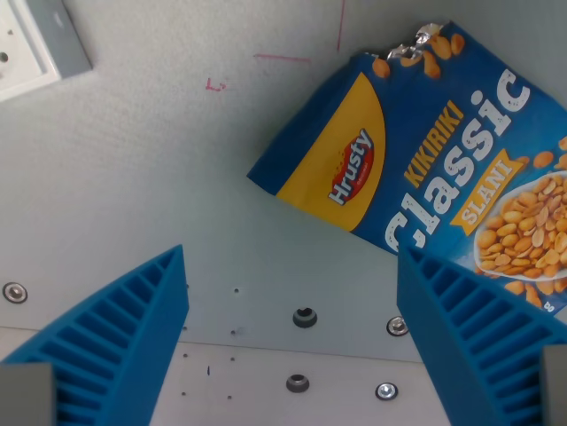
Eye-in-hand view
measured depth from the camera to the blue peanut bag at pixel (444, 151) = 31.1 cm
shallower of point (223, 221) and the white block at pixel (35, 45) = The white block at pixel (35, 45)
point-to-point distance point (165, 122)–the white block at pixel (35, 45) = 8.5 cm
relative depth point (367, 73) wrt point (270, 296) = -9.3 cm
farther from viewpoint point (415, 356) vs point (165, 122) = Point (415, 356)
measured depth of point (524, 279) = 36.0 cm
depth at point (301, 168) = 31.3 cm
